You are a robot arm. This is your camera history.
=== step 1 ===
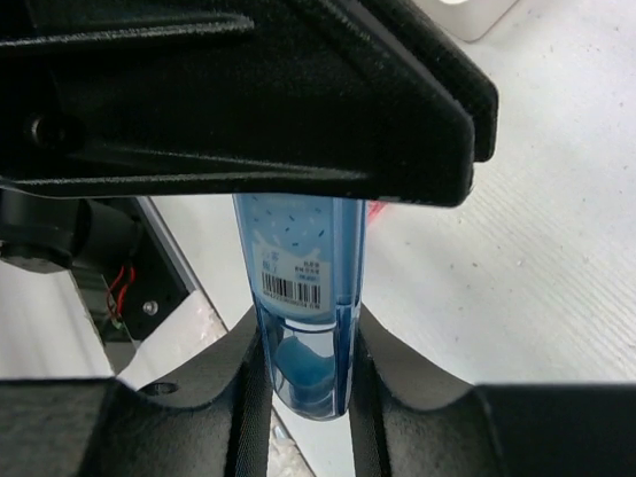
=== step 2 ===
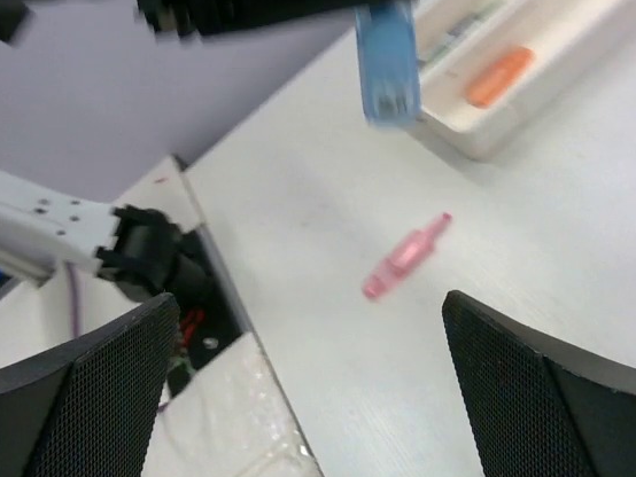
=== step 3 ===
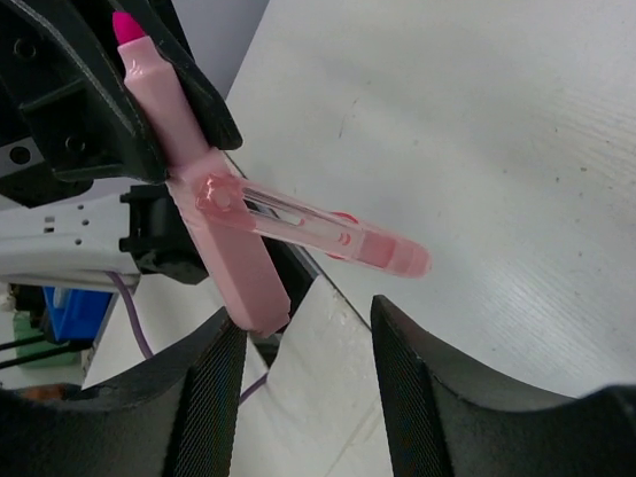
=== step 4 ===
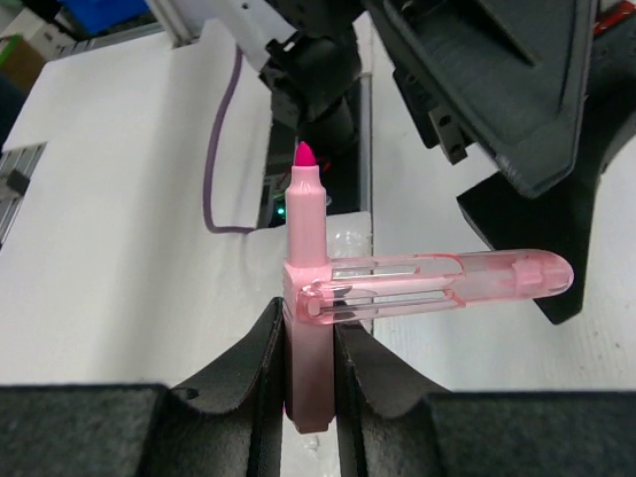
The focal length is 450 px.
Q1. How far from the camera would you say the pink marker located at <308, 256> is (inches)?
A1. 4.5

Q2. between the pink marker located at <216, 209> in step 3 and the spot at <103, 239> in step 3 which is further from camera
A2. spot at <103, 239> in step 3

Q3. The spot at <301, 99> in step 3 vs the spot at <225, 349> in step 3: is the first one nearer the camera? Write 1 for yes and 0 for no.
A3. 0

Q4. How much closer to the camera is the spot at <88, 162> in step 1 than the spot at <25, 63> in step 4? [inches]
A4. 83.5

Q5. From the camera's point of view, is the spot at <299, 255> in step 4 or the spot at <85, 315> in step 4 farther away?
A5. spot at <85, 315> in step 4

